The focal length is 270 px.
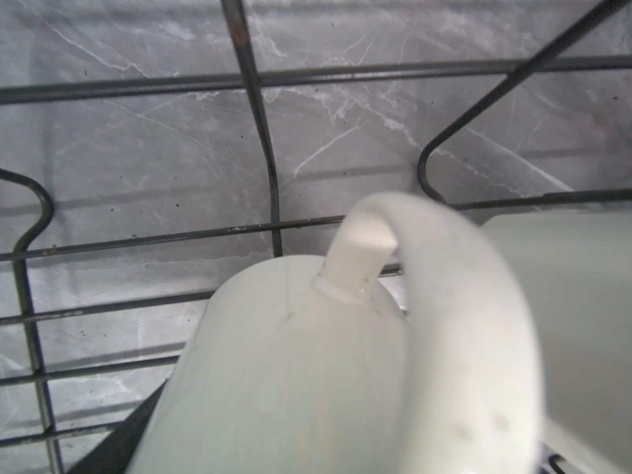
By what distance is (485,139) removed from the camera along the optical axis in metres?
0.15

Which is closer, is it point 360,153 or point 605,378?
point 605,378

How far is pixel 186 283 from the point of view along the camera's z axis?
135 mm

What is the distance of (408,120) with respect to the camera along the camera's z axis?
0.14 metres

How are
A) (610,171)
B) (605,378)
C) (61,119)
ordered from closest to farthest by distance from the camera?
(605,378), (61,119), (610,171)

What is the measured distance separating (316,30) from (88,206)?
14.0 cm

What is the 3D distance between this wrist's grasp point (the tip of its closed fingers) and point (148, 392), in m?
0.10

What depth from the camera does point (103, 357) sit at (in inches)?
5.21

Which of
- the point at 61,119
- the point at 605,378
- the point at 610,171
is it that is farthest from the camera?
the point at 610,171

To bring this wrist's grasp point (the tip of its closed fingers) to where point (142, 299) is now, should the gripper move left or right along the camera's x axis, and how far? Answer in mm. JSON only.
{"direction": "left", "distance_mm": 85}

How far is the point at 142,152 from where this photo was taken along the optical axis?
12.8cm

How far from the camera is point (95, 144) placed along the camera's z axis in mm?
125

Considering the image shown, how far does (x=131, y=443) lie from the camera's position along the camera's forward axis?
60 mm

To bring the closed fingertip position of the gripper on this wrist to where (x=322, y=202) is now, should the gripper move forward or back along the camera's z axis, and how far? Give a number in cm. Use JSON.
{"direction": "forward", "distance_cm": 4.7}

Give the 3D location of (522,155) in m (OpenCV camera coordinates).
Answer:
(0.115, -0.043, 0.153)

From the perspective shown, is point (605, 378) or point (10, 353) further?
point (10, 353)

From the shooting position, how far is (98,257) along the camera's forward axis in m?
0.13

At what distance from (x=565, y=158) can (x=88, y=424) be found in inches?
11.58

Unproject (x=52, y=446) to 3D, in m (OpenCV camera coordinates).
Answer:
(-0.138, 0.103, 0.132)

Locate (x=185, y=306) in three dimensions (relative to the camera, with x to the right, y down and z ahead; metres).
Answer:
(-0.069, 0.034, 0.136)

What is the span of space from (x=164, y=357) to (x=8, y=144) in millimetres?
121

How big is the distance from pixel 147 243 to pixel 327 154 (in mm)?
101

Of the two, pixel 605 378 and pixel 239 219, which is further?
pixel 239 219

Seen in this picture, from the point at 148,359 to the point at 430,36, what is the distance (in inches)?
8.53

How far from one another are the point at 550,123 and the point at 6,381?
12.42 inches

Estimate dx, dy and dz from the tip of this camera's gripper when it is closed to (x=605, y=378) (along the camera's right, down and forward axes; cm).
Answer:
(7.1, -2.2, -3.0)

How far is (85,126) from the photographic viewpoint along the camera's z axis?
12.4 cm
